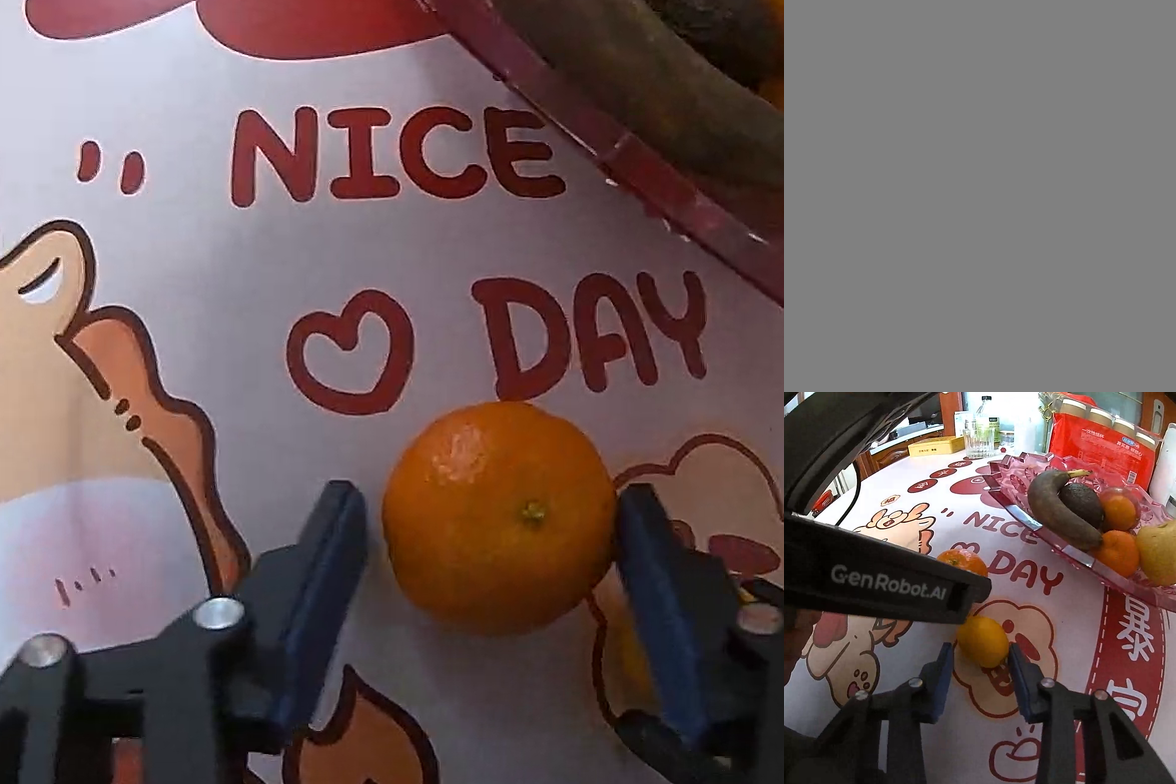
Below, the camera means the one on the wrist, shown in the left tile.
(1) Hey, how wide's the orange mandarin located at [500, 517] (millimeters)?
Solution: My estimate is 43 millimeters.
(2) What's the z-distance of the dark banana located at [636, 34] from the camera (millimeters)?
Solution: Roughly 128 millimeters.
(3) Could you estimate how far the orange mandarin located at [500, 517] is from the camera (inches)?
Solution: Looks like 4.0 inches.
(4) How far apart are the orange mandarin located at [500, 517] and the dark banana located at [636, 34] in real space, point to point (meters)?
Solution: It's about 0.110 meters.
